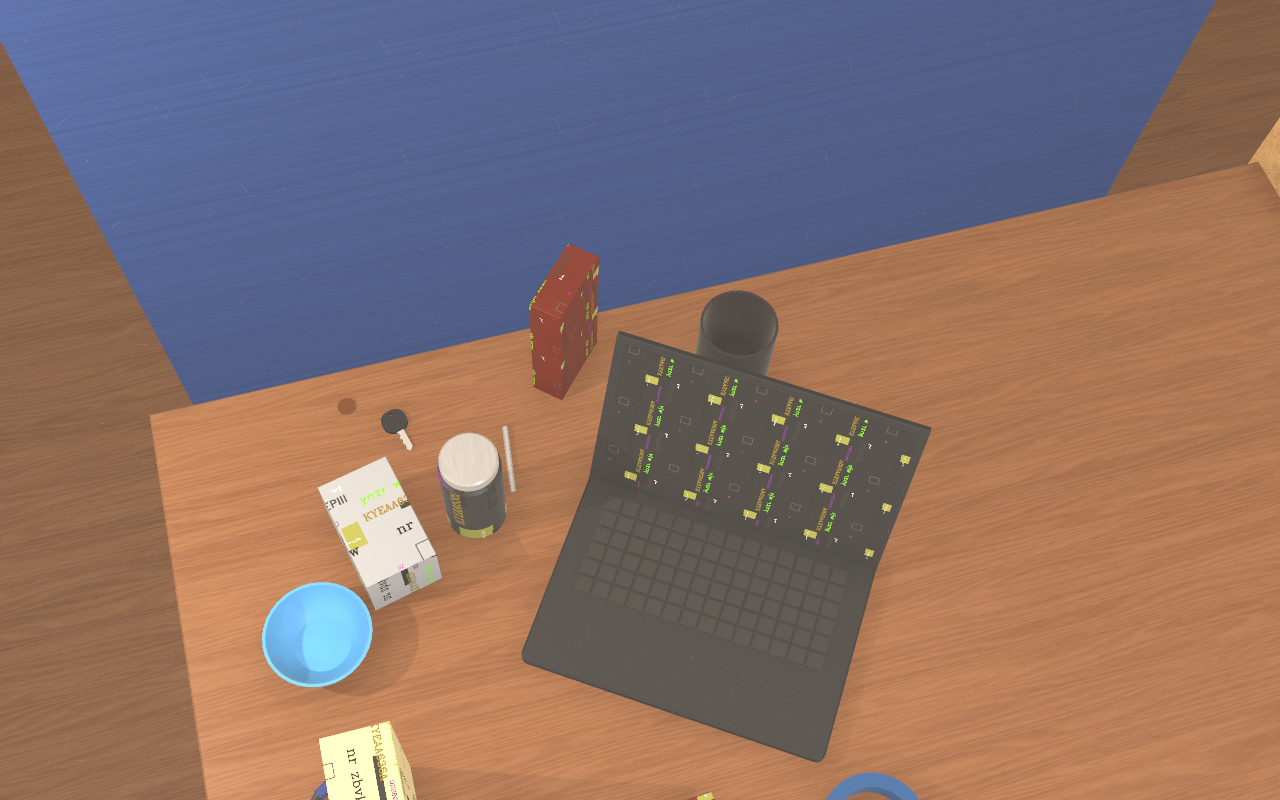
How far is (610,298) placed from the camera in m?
2.006

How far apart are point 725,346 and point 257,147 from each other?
55.5 cm

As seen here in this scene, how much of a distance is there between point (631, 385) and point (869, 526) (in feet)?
0.924

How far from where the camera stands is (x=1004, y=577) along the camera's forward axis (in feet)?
4.857

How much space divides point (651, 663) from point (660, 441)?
224 mm

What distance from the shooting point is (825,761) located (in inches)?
54.49

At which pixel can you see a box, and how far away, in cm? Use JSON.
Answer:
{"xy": [564, 321], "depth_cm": 142.0}

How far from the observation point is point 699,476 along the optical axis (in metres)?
1.456

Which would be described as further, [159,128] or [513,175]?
[513,175]

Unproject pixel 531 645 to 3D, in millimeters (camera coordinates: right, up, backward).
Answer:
(-109, -246, -1414)

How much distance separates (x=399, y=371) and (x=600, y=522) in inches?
11.43

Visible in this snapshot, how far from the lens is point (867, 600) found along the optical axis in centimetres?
145.2

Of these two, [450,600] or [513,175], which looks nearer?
[450,600]

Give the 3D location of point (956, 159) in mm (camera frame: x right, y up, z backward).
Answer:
(437, 332, -1944)

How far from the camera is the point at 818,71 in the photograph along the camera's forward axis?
1.681 meters

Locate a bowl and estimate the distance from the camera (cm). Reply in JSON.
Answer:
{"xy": [317, 634], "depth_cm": 141.9}

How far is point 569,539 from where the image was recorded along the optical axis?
1468mm

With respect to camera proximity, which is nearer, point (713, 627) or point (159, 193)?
point (713, 627)

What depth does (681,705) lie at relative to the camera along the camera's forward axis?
1392 mm
